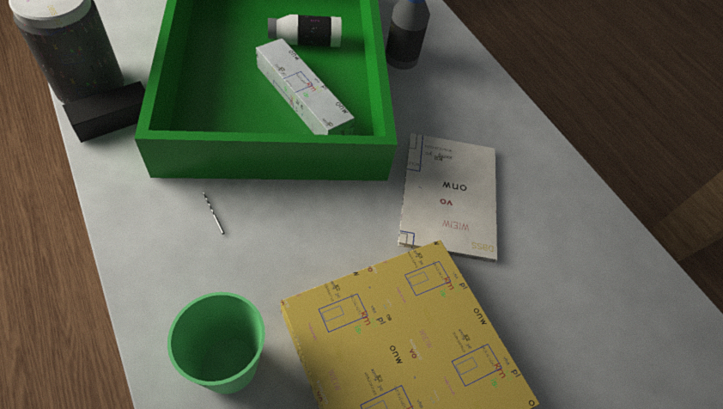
Question: I want the one farther from the camera, the cup near 217,341 or the block near 106,111. Reply in plain English.
Answer: The block is farther.

Question: Which has the larger distance to the camera, the spot at 342,339 or the bottle near 306,30? Reply in plain English.
Answer: I think the bottle near 306,30.

Question: What is the direct line distance between the spot at 427,12 and the cup near 217,341? Reply in plain English.
Answer: roughly 52.3 cm

